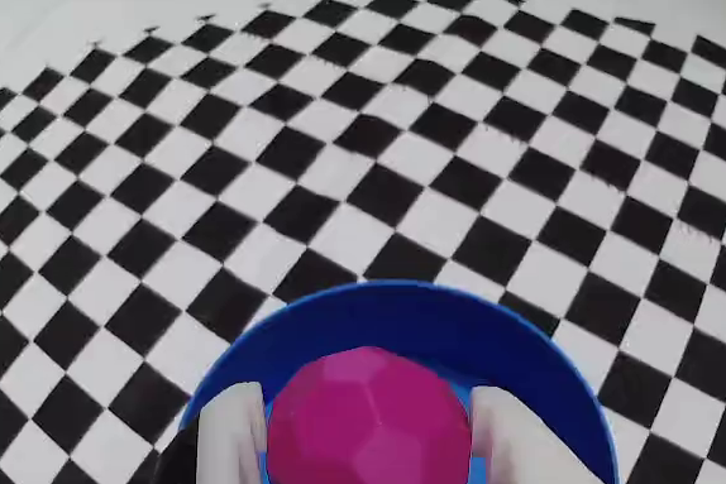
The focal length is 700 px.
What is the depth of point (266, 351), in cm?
17.3
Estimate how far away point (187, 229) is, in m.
0.225
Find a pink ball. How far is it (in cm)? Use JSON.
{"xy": [369, 437], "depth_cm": 11.1}
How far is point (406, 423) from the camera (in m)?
0.114
